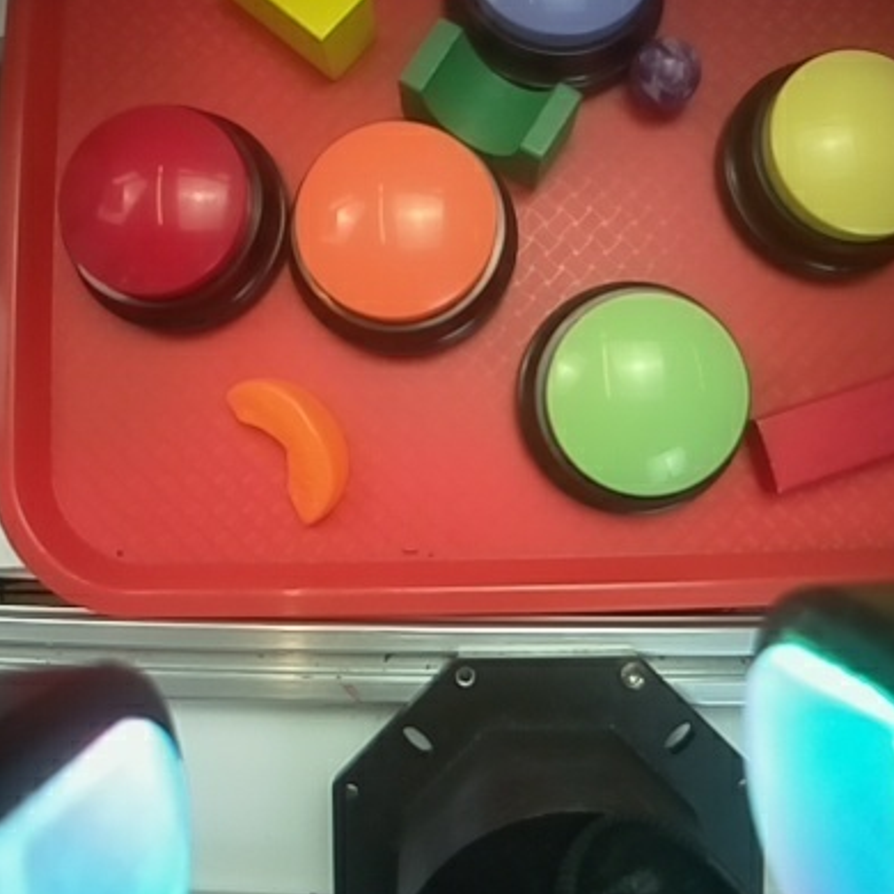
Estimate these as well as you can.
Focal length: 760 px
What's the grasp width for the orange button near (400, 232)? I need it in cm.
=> ~7.0 cm
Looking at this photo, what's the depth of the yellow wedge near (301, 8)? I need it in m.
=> ~0.264 m
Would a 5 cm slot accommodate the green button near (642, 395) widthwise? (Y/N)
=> N
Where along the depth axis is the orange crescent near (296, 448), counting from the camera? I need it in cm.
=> ~27.5 cm
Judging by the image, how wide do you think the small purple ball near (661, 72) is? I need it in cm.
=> ~2.5 cm
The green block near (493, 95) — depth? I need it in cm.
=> ~27.9 cm
